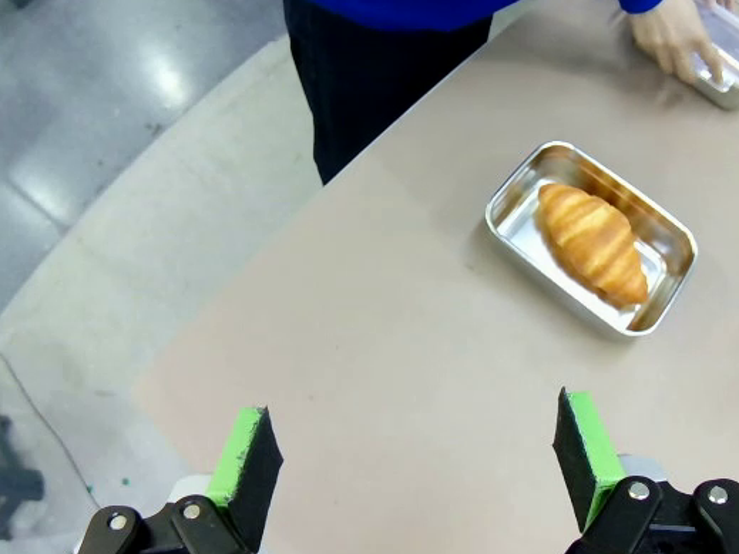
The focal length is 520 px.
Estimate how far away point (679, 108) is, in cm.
55.9
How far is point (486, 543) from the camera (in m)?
0.40
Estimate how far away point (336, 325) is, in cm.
47.5
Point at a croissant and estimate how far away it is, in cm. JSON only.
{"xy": [593, 244], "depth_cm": 45.4}
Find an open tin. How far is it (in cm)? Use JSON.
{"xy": [519, 197], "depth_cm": 50.6}
